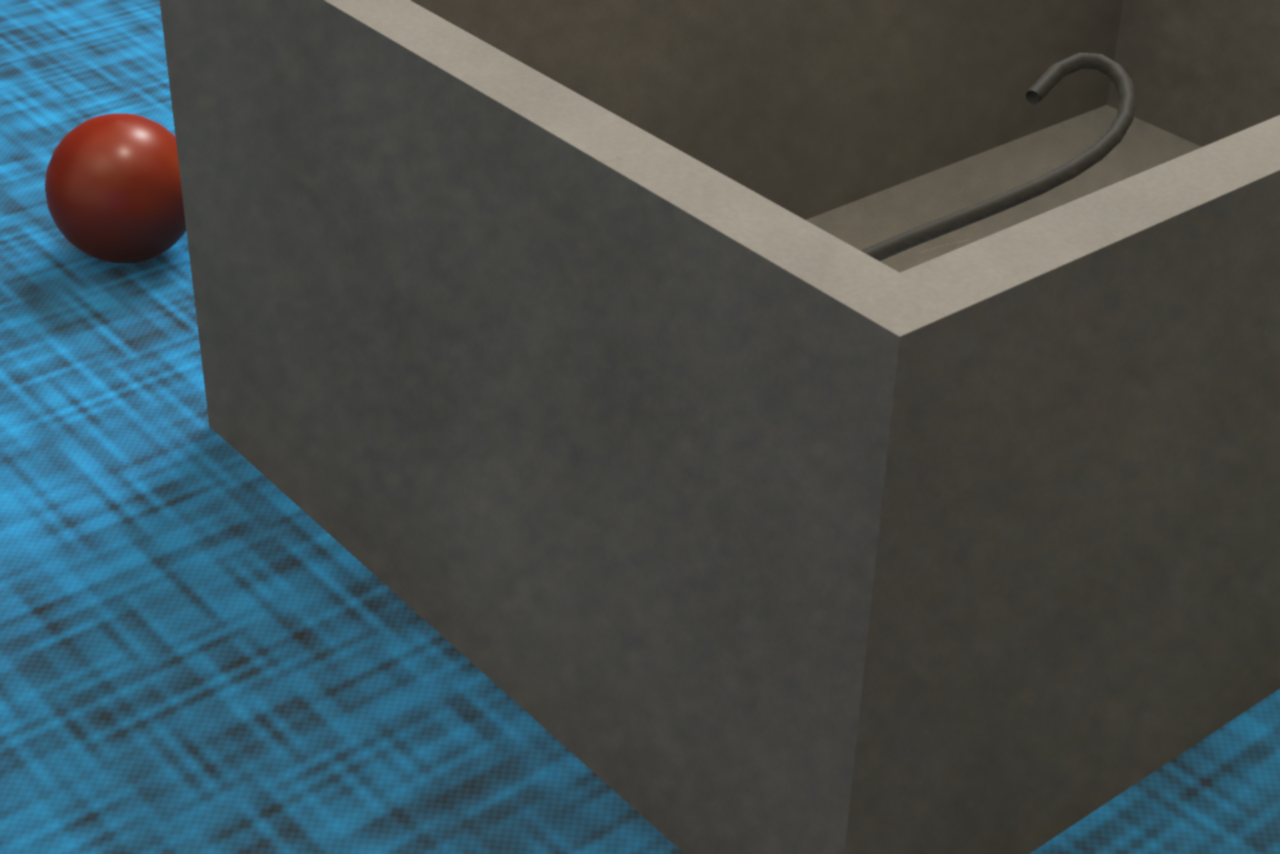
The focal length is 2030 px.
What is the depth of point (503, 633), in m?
0.370
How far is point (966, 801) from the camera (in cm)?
32.3
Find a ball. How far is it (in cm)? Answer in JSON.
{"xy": [117, 188], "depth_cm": 48.5}
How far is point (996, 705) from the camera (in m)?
0.315
